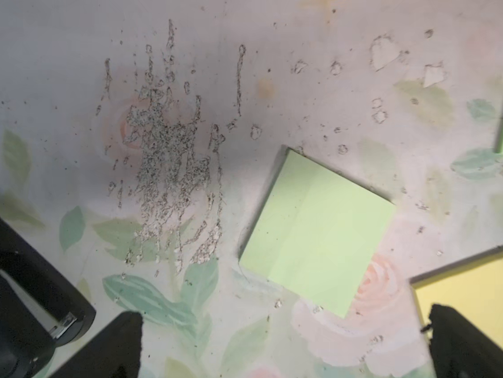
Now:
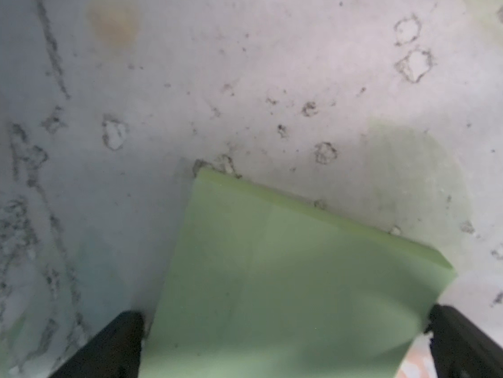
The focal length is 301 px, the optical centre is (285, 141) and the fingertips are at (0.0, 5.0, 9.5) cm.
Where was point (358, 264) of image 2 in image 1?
[354, 198]
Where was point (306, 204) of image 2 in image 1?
[333, 171]
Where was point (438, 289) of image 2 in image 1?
[391, 218]
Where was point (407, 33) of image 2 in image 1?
[377, 104]
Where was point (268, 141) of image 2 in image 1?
[319, 142]
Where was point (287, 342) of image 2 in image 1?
[321, 235]
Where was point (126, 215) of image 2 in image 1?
[253, 169]
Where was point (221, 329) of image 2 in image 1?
[290, 225]
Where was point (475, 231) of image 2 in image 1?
[407, 193]
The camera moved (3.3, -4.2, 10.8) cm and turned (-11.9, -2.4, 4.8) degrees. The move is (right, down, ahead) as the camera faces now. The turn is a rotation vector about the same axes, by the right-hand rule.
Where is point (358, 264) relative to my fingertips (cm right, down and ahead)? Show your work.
Same point in image 1: (354, 198)
Lens distortion: small
With the camera's turn undone = (354, 198) rotated by (11.9, 2.4, -4.8) degrees = (368, 129)
Shift in y = 129 − 264 = -135 px
Pixels from centre = 129 − 141 = -12 px
Depth = (focal length × move down − pixels from centre × move ahead) ÷ shift = (301 × (-4.2) − (-12) × 10.8) ÷ (-135) = (-1264.2 − (-129.6)) ÷ (-135) = -1134.6 ÷ (-135) = 8.4 cm
Right of the camera ≈ 2.0 cm
Down from the camera ≈ 3.2 cm
Offset = (right, down, depth) − fingertips = (2.0, 3.2, 8.4) − (0.0, 5.0, 9.5) = (2.0, -1.8, -1.1) cm
Between the fingers? no
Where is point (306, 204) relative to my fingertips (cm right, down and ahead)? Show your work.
Same point in image 1: (333, 171)
Lens distortion: small
With the camera's turn undone = (333, 171) rotated by (11.9, 2.4, -4.8) degrees = (346, 104)
Shift in y = 104 − 204 = -100 px
Pixels from centre = 104 − 141 = -37 px
Depth = (focal length × move down − pixels from centre × move ahead) ÷ shift = (301 × (-4.2) − (-37) × 10.8) ÷ (-100) = (-1264.2 − (-399.6)) ÷ (-100) = -864.6 ÷ (-100) = 8.6 cm
Right of the camera = (x − centre x) × depth ÷ focal length = (306 − 285) × 8.6 ÷ 301 = 0.6 cm
Down from the camera = (y − centre y) × depth ÷ focal length = (204 − 141) × 8.6 ÷ 301 = 1.8 cm
Offset = (right, down, depth) − fingertips = (0.6, 1.8, 8.6) − (0.0, 5.0, 9.5) = (0.6, -3.2, -0.9) cm
Between the fingers? no
